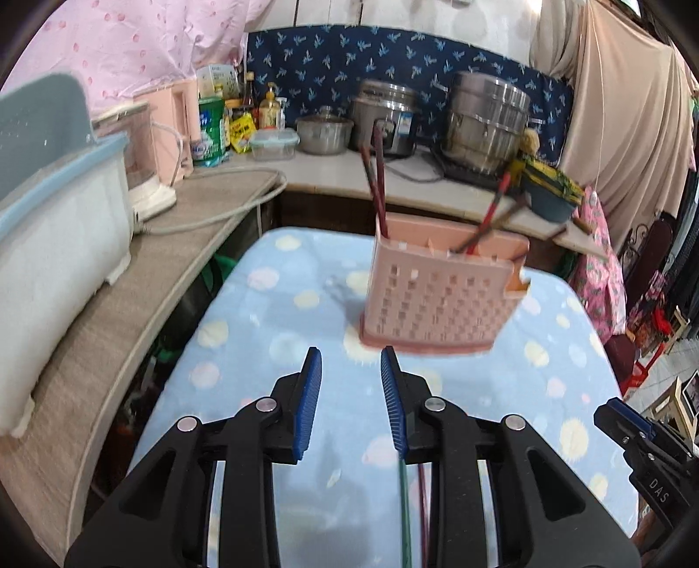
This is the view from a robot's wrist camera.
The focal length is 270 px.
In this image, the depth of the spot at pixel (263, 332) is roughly 12.7 inches.
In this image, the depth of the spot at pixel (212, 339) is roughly 11.9 inches.
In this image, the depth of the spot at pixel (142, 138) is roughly 14.5 inches.
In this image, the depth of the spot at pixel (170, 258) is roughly 12.2 inches.
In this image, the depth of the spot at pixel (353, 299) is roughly 15.0 inches.
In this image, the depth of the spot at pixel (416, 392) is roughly 3.5 inches.
